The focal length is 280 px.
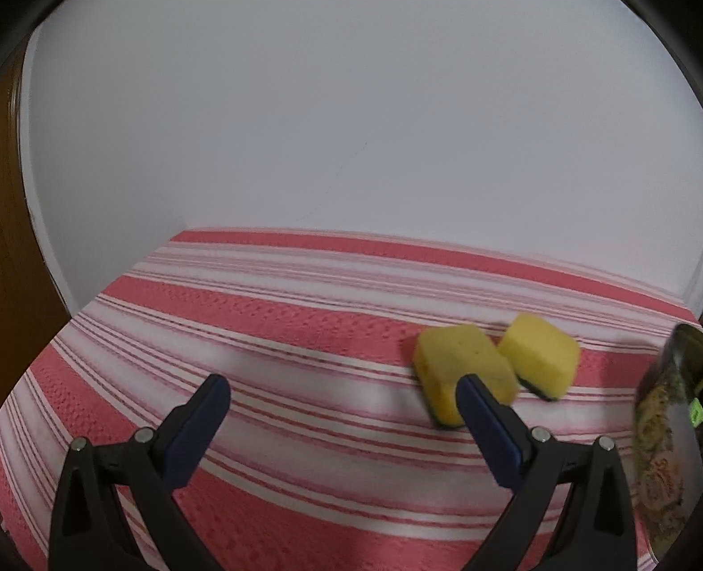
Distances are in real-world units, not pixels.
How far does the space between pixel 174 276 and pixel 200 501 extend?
30.4 cm

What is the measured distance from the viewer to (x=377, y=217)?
392 millimetres

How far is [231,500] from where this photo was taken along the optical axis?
11.1cm

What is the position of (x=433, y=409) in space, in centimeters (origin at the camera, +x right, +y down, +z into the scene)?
(5.3, 7.9, 15.9)

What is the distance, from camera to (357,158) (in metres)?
0.347

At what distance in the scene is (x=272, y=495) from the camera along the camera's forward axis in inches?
4.65

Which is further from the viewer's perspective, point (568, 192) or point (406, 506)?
point (568, 192)

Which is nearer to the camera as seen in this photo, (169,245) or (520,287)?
(520,287)

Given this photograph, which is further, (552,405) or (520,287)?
(520,287)

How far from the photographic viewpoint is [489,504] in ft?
0.347

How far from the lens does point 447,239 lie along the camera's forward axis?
387 mm

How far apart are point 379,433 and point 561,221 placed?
0.397 metres

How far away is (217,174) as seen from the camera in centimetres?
39.0

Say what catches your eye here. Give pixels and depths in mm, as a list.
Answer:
- red-striped tablecloth (261, 306): 269 mm

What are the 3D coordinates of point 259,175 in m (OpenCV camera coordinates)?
(-0.139, -0.170, 0.383)

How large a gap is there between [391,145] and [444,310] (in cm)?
22.3

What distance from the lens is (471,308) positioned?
258mm

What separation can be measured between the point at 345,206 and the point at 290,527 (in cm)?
38.0
